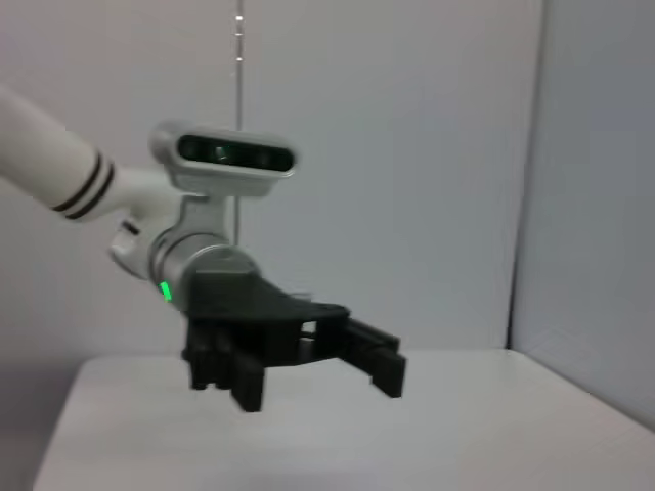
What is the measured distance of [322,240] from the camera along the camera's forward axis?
802 mm

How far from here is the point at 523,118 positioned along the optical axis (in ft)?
2.760

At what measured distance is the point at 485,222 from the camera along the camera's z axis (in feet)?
2.818

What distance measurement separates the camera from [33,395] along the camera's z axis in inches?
29.43

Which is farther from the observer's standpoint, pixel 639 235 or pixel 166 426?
pixel 639 235

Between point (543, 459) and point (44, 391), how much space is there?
0.569 meters

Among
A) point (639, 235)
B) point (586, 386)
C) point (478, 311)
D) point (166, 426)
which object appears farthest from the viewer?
point (478, 311)

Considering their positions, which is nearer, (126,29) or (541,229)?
(126,29)

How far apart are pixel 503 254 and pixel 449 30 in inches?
12.28

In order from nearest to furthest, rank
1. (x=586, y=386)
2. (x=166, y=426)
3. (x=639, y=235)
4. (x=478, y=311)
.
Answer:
(x=166, y=426), (x=639, y=235), (x=586, y=386), (x=478, y=311)

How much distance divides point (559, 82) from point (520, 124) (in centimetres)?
7.2

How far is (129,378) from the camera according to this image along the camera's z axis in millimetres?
706

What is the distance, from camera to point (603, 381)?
74.5 centimetres

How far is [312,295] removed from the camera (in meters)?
0.813

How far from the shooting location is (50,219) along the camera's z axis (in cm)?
71.0

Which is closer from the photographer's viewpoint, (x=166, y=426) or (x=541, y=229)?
(x=166, y=426)

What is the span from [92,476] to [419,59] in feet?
1.939

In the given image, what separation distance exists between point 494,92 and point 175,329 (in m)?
0.516

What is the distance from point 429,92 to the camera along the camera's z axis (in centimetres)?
80.0

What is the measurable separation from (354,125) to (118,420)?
436mm

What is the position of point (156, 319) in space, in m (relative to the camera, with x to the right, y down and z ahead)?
(-0.220, 0.090, 0.769)

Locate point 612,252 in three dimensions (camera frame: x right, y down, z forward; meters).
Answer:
(0.321, 0.006, 0.722)

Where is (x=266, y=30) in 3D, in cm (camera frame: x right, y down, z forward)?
(-7.9, -25.4, 73.0)
